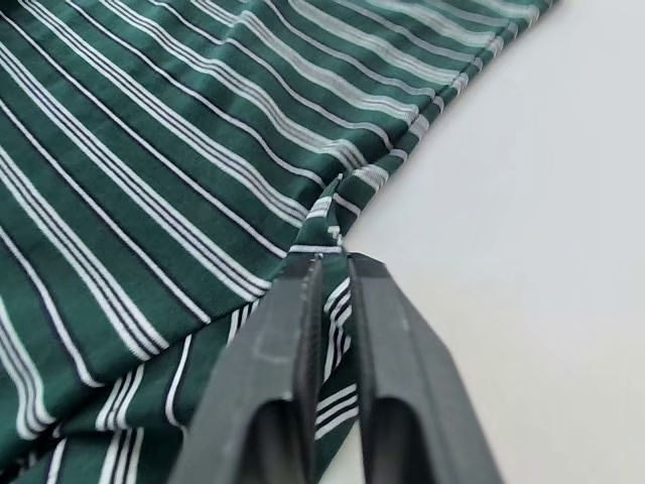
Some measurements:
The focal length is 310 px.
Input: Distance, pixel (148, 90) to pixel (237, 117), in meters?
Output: 0.058 meters.
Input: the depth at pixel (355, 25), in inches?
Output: 7.1 inches.
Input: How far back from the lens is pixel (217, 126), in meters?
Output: 0.155 meters.
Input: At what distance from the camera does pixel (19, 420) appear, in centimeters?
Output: 10.7 centimeters.
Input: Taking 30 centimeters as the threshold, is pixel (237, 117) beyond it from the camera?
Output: No.
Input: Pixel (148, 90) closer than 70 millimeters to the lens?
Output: No.
